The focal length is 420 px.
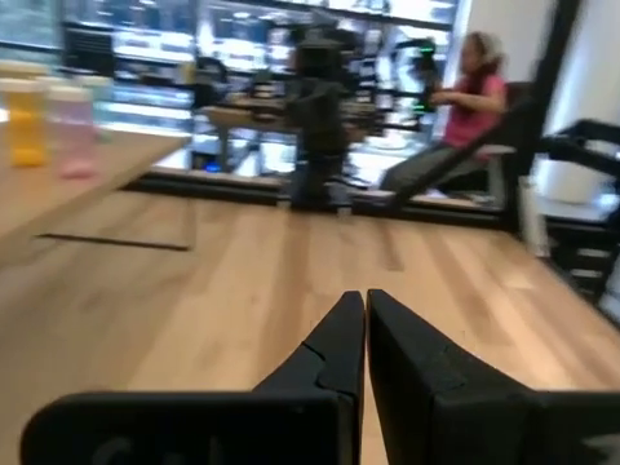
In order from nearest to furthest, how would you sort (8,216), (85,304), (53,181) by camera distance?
(8,216) → (53,181) → (85,304)

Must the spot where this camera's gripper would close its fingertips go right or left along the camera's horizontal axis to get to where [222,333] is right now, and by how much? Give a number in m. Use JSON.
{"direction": "left", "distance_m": 0.097}

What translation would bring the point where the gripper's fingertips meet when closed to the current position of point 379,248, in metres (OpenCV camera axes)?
(0.091, 0.004, 0.521)

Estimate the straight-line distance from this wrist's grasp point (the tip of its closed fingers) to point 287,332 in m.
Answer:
0.314

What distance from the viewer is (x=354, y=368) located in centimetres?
6.5

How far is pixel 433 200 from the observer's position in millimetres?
815

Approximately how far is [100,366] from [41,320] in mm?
94

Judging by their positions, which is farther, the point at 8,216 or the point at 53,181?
the point at 53,181

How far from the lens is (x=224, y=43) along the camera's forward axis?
13.198 feet

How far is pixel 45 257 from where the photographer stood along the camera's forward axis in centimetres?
50.0

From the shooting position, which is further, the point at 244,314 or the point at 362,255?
the point at 362,255

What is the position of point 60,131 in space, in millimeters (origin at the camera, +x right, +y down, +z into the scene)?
(-185, -75, 314)

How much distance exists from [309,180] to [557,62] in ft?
1.460

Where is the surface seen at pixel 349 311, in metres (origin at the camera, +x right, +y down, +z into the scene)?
(0.009, 0.017, 0.090)

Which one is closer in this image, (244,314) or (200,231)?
(244,314)

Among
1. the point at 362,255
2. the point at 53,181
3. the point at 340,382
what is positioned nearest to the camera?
the point at 340,382

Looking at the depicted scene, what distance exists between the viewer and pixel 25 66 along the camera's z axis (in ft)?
1.322

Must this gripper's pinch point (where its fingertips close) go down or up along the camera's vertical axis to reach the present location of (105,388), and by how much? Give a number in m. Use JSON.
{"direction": "down", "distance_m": 0.099}

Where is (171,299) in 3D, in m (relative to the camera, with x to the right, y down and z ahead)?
(-0.147, 0.070, 0.446)

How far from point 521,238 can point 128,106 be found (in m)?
4.273

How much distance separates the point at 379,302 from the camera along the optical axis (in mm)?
96

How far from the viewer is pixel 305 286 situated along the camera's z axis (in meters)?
0.502

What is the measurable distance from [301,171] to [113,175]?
445 millimetres

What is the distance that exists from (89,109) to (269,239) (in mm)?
332

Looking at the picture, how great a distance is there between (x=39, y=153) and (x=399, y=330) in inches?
13.60

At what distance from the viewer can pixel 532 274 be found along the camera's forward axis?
600 mm

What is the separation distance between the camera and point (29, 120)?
0.313 meters
